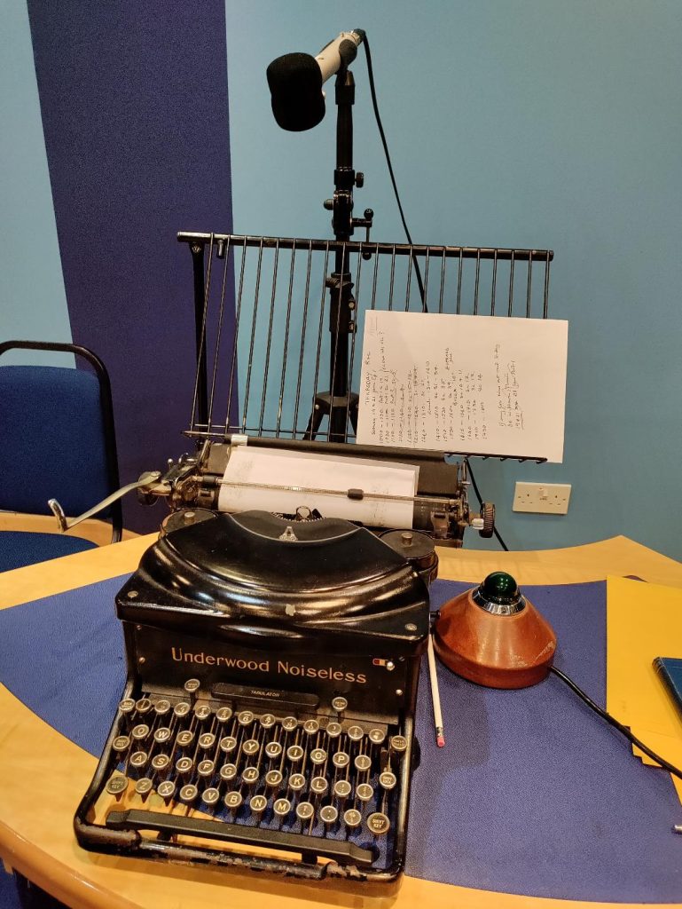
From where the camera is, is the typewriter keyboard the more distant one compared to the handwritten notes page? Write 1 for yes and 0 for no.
0
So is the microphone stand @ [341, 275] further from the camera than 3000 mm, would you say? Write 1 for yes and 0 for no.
0
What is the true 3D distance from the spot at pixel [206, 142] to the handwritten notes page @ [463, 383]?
It comes to 881 mm.
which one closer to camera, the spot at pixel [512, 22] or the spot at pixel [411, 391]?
The spot at pixel [411, 391] is the nearer one.
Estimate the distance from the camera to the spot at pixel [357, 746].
833 mm, roughly.
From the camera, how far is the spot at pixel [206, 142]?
Maybe 1649 mm.
